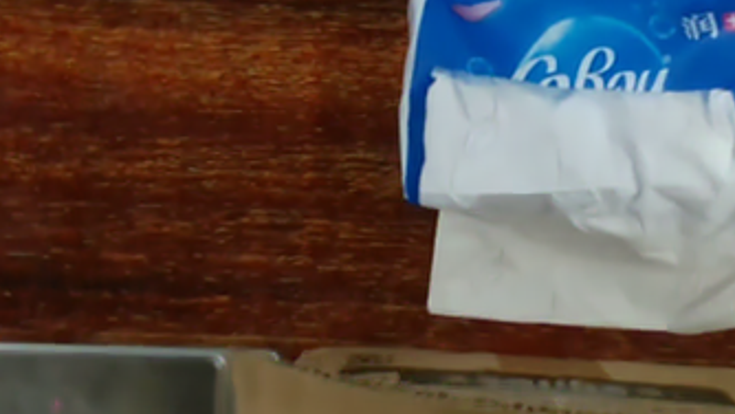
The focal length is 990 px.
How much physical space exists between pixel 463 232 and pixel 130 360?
0.491 feet

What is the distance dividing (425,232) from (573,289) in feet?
0.23

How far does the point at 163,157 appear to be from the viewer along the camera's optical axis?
0.44m

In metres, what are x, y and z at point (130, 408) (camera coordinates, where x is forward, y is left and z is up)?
(0.429, 0.099, -0.085)

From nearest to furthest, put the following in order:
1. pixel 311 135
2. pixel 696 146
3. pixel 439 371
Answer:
pixel 696 146
pixel 439 371
pixel 311 135

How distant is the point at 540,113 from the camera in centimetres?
37.8

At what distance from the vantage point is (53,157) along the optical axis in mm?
439

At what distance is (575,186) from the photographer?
0.38m

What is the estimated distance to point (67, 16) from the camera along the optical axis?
43.4 cm

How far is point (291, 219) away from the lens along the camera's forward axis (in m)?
0.44

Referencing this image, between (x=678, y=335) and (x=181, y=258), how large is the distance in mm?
221

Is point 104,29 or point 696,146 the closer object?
point 696,146

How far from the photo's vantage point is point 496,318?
0.43 metres

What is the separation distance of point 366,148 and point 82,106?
0.394 feet

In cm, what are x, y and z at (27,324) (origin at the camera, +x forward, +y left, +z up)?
(44.5, 14.5, -5.1)

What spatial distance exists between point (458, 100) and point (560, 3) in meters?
0.05

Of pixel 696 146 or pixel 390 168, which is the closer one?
pixel 696 146

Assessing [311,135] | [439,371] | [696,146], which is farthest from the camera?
[311,135]

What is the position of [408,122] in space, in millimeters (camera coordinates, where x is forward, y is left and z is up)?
(388, -16, 33)

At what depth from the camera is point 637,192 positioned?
37.9cm

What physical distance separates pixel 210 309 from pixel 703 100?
225 millimetres

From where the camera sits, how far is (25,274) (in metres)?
0.44
